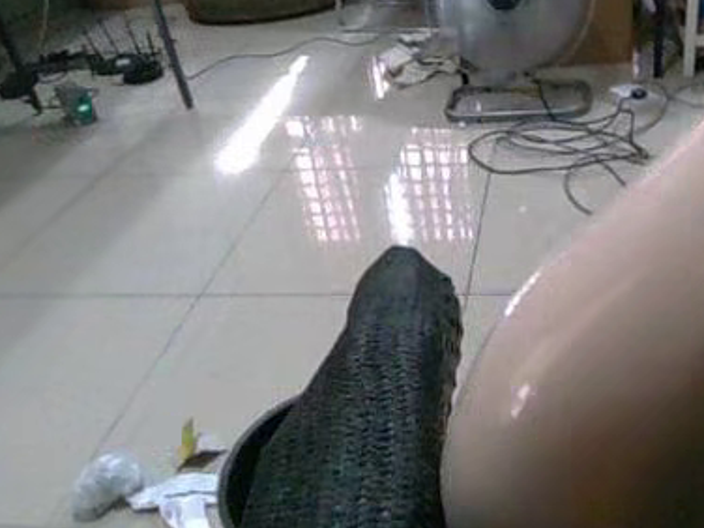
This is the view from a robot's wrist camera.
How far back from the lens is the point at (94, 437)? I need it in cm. 116.7 centimeters.
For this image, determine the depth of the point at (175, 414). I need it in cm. 117.0 centimeters.
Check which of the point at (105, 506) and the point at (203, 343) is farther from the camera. The point at (203, 343).
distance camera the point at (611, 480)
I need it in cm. 7.3 centimeters.
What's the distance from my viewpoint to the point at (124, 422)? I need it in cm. 117.8 centimeters.
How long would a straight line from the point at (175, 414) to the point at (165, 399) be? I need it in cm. 4.1 centimeters.
